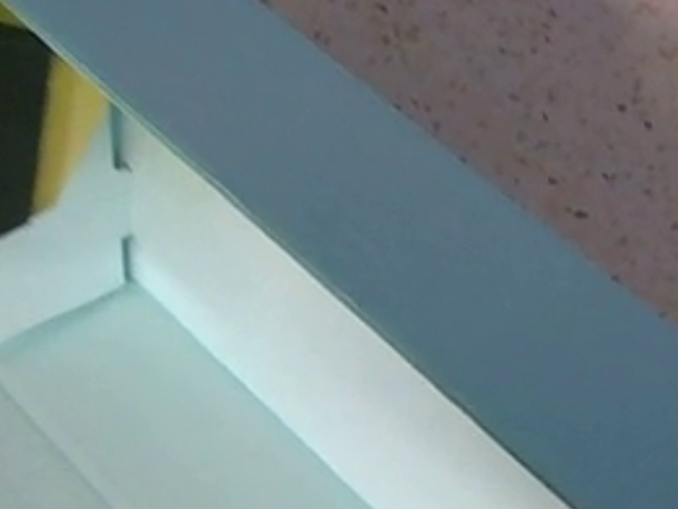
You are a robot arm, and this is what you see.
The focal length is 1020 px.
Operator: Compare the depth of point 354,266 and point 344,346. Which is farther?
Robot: Point 344,346
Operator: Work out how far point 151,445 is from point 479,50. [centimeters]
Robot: 13.5 centimetres
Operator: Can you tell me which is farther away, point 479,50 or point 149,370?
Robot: Point 479,50
